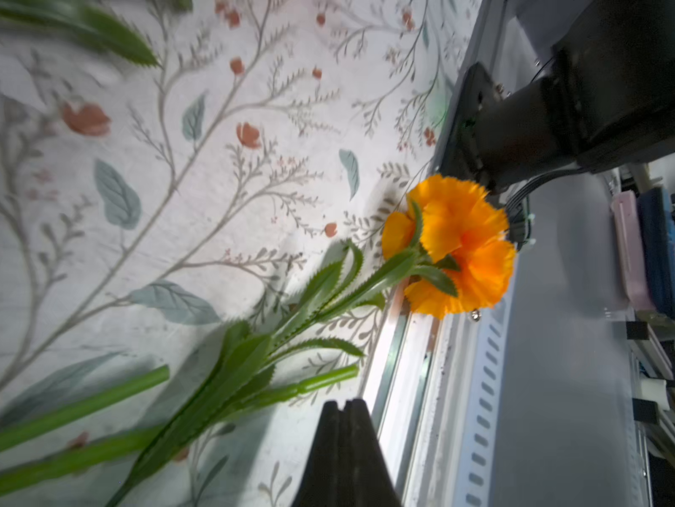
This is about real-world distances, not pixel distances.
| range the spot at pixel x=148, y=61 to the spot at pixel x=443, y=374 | 215 mm |
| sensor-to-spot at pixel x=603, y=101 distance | 150 mm |
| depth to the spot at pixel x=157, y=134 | 110 mm |
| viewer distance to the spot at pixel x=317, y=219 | 146 mm |
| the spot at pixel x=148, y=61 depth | 111 mm |
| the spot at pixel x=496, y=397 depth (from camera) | 213 mm |
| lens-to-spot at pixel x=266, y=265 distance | 127 mm |
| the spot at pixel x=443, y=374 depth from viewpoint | 184 mm |
